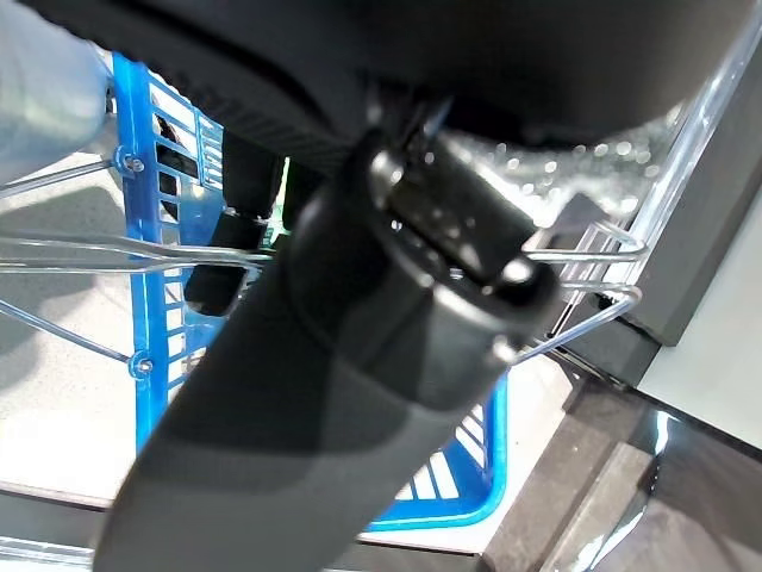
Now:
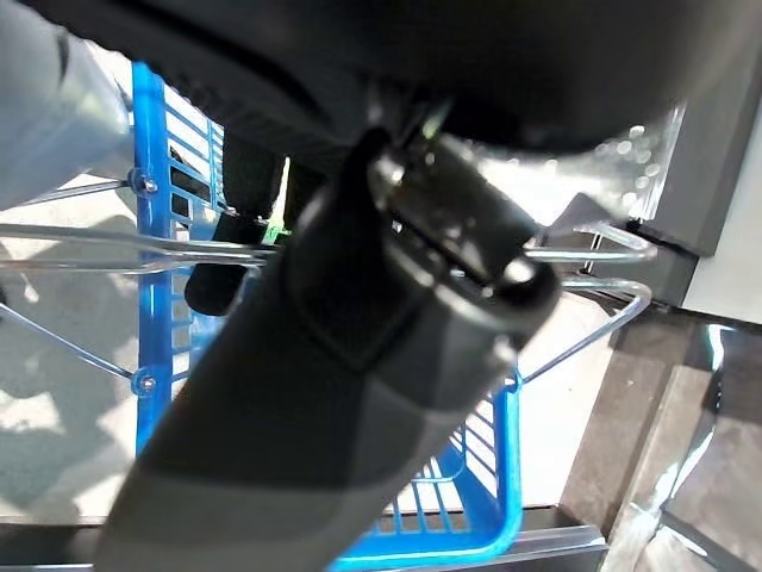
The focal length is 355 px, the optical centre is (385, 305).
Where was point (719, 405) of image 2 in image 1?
[654, 488]
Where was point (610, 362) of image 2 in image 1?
[560, 425]
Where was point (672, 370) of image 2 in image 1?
[616, 445]
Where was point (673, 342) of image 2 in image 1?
[622, 419]
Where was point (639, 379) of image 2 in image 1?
[584, 447]
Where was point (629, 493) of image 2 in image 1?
[551, 557]
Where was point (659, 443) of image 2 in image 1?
[589, 514]
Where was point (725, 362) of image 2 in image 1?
[667, 449]
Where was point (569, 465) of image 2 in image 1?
[501, 517]
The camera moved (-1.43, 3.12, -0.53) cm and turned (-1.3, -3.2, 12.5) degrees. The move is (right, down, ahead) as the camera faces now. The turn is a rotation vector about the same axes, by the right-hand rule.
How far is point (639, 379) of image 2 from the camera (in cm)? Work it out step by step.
In image 1: (584, 447)
Lens distortion: small
Corrected for the turn = (584, 447) rotated by (1.3, 3.2, -12.5) degrees = (635, 393)
Disparity in y = 393 − 379 = 14 px
Pixels from centre = 393 − 305 = 88 px
Depth = (focal length × move down − pixels from centre × move ahead) ÷ disparity = (355 × 3.12 − 88 × (-0.53)) ÷ 14 = (1107.6 − (-46.64)) ÷ 14 = 1154.24 ÷ 14 = 82.4 cm
